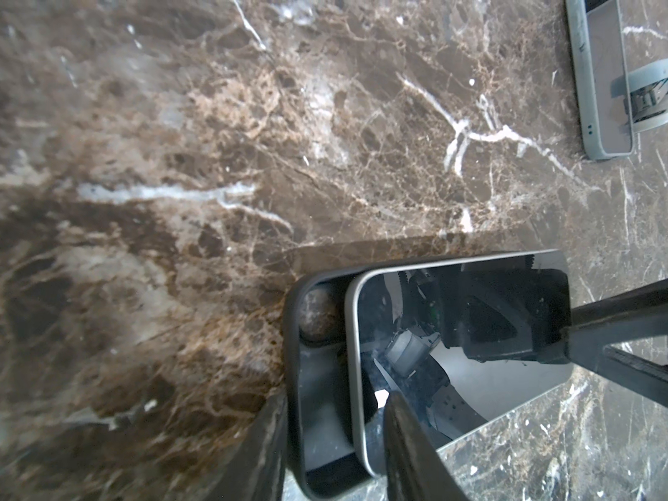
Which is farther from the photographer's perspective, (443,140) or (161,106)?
(443,140)

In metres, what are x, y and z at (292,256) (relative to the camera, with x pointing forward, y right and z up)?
(0.104, -0.015, -0.002)

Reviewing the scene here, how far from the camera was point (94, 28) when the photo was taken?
79 millimetres

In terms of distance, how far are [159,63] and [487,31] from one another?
183 mm

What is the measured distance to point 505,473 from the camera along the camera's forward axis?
0.16 m

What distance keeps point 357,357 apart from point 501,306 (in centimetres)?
8.4

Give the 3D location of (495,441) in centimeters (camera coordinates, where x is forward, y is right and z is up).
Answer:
(15.4, 8.9, -9.8)

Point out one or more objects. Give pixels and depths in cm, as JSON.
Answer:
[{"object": "black phone case", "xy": [318, 390], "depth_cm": 10.1}]

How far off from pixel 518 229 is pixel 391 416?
147 mm

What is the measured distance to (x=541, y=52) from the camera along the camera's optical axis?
0.20m

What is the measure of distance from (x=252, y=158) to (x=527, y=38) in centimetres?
21.5

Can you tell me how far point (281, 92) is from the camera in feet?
0.34

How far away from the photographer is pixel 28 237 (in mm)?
71

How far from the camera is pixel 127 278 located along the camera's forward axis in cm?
8.0

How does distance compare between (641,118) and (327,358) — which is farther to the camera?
(641,118)

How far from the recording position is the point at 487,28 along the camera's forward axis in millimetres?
170

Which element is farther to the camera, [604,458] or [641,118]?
[641,118]

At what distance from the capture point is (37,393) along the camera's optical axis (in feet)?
0.23
